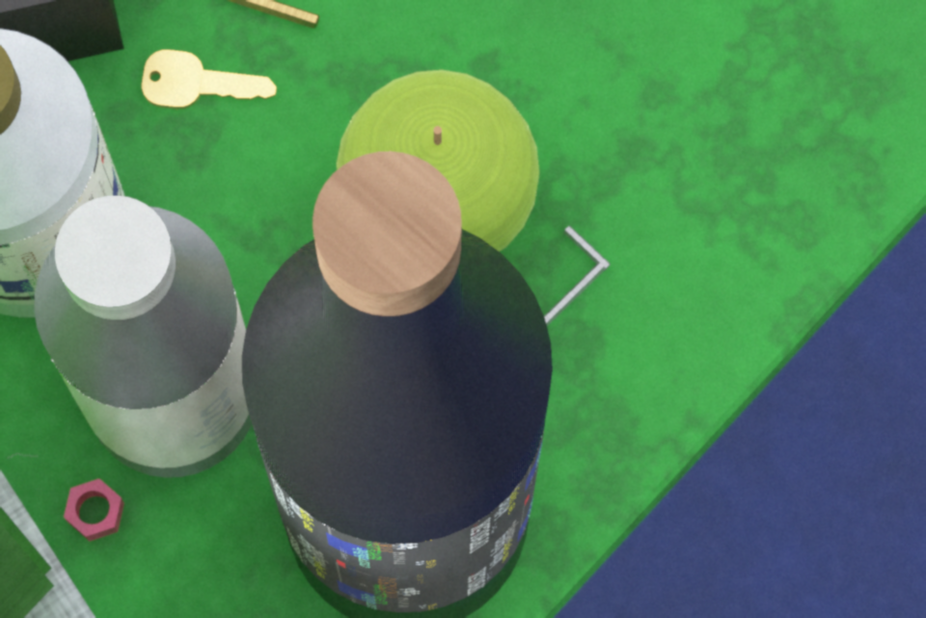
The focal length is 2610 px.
What's the range from the camera to the hex key at (584,280), in mm?
=> about 835mm
Which is the more distant of point (130,13) and point (76,170)?
=> point (130,13)
Need the closer of the bottle at (398,397) and point (539,145) to the camera.
=> the bottle at (398,397)
